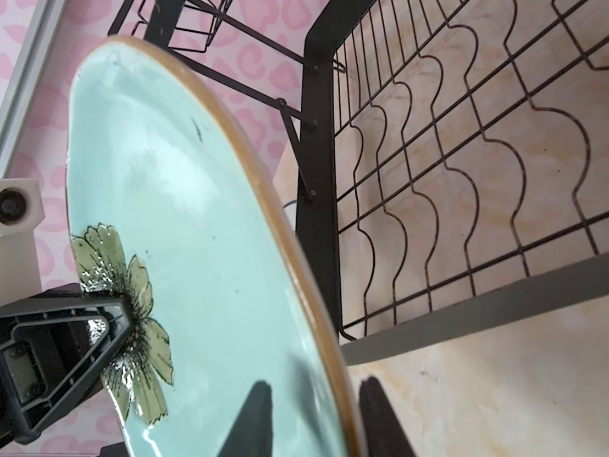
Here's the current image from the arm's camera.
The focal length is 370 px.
- the point at [250, 379] vs the point at [577, 398] farther: The point at [577, 398]
- lens-to-point at [284, 255] distance: 7.6 cm
- distance from camera to the point at [602, 361]: 19.3 cm
- deeper object, the point at [380, 64] vs the point at [81, 30]: The point at [81, 30]
- measured depth of the point at [45, 382]: 20.7 cm
- direct distance the point at [602, 361]–the point at [577, 398]: 2.3 cm
- true distance the point at [284, 255] to the point at [380, 64]: 37.7 cm
